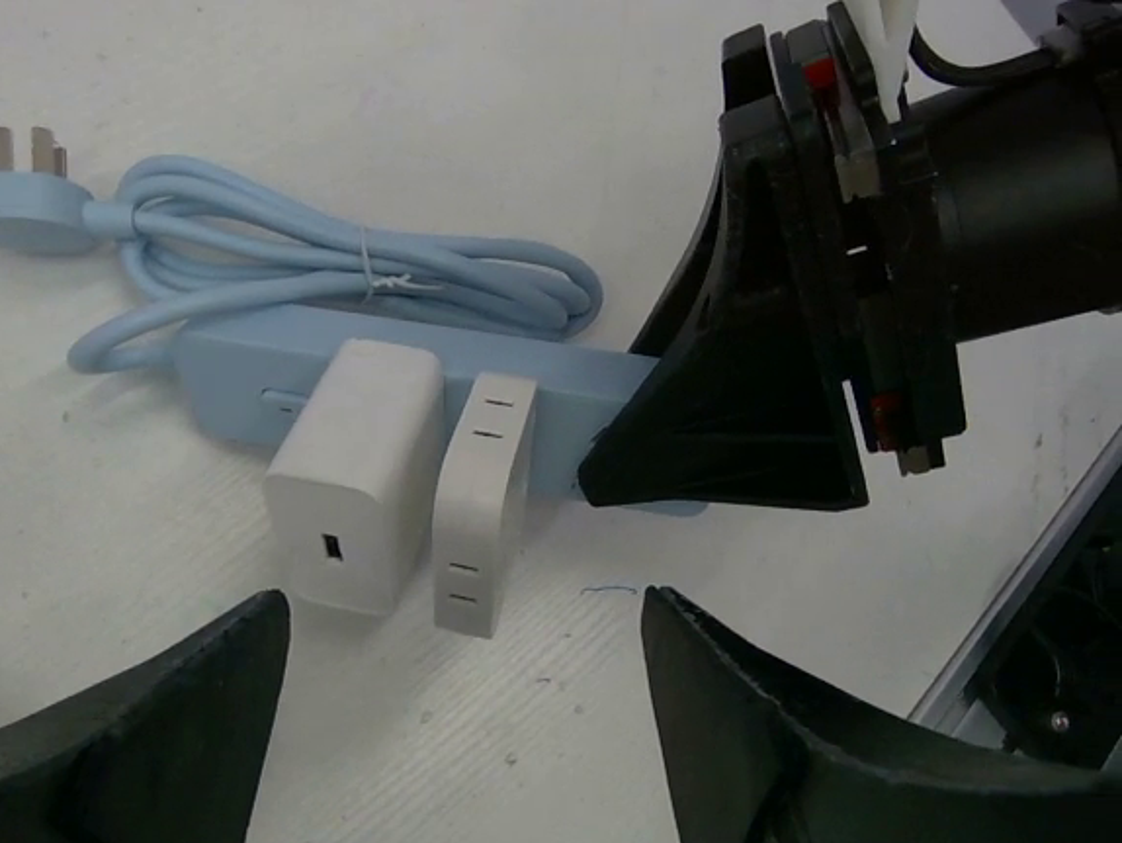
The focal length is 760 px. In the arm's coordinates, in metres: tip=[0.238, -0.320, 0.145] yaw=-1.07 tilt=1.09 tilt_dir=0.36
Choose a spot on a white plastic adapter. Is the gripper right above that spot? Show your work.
White plastic adapter: pixel (350, 478)
Spot straight below the gripper: (426, 613)
Error right in the image ≈ -0.022 m
Error up in the image ≈ 0.029 m
Image right, in the arm's axes = (cos(yaw), sin(yaw)) = (cos(-1.07), sin(-1.07)) = (0.480, -0.877)
Image up, in the arm's axes = (-sin(yaw), cos(yaw)) = (0.877, 0.480)
Move = error right * image right + error up * image up = -0.022 * (0.480, -0.877) + 0.029 * (0.877, 0.480) = (0.015, 0.033) m
Goal = tip + move = (0.238, -0.320) + (0.015, 0.033) = (0.253, -0.287) m
Distance to move = sqrt(0.015^2 + 0.033^2) = 0.036 m
Lined up (within 0.02 m)? 0.036 >= 0.02, so no
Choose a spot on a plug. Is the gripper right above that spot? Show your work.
Plug: pixel (30, 214)
Spot straight below the gripper: (426, 613)
Error right in the image ≈ -0.113 m
Error up in the image ≈ 0.113 m
Image right, in the arm's axes = (cos(yaw), sin(yaw)) = (cos(-1.07), sin(-1.07)) = (0.480, -0.877)
Image up, in the arm's axes = (-sin(yaw), cos(yaw)) = (0.877, 0.480)
Move = error right * image right + error up * image up = -0.113 * (0.480, -0.877) + 0.113 * (0.877, 0.480) = (0.045, 0.153) m
Goal = tip + move = (0.238, -0.320) + (0.045, 0.153) = (0.283, -0.167) m
Distance to move = sqrt(0.045^2 + 0.153^2) = 0.159 m
Lined up (within 0.02 m)? 0.159 >= 0.02, so no
